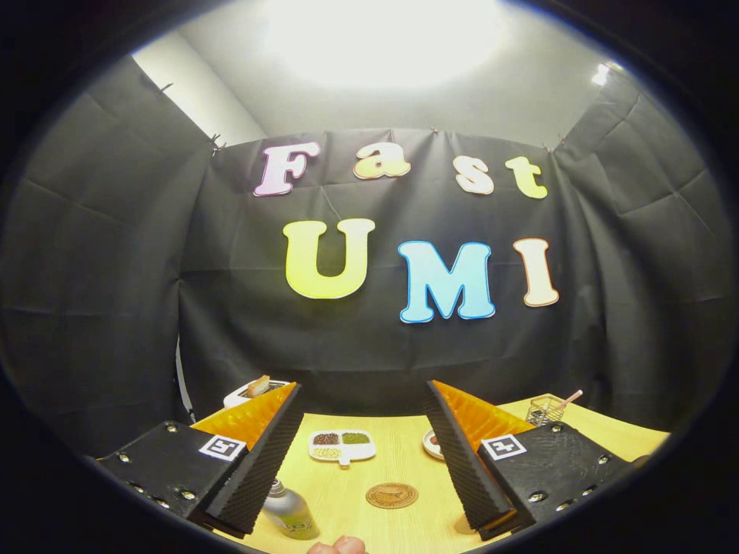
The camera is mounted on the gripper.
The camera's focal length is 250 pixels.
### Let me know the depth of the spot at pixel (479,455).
6.4 centimeters

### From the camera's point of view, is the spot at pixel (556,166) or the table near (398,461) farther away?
the spot at pixel (556,166)

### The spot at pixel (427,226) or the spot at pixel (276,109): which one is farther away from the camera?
the spot at pixel (276,109)

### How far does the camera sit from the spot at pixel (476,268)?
81.2 centimeters

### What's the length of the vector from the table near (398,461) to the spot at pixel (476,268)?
70.8 centimeters

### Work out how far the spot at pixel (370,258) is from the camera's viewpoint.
81.9 centimeters

